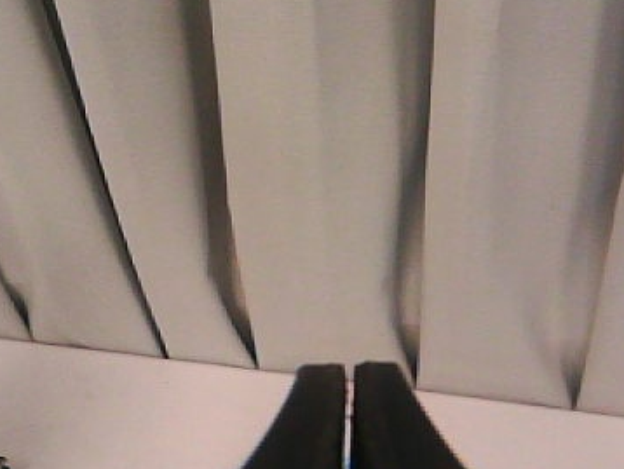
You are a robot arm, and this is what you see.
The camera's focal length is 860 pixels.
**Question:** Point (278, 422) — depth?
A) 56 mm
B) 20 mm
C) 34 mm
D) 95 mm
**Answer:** D) 95 mm

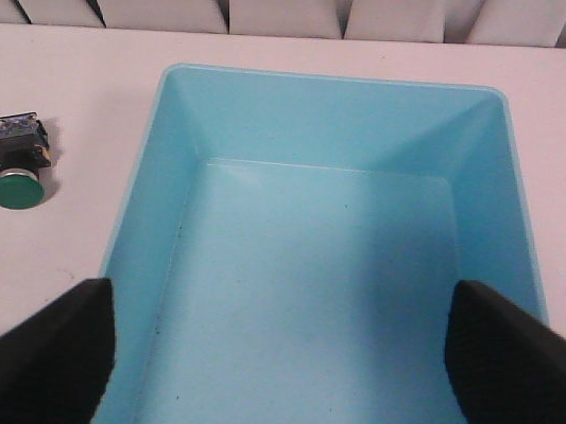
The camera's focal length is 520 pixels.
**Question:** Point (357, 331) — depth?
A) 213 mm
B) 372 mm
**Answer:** B) 372 mm

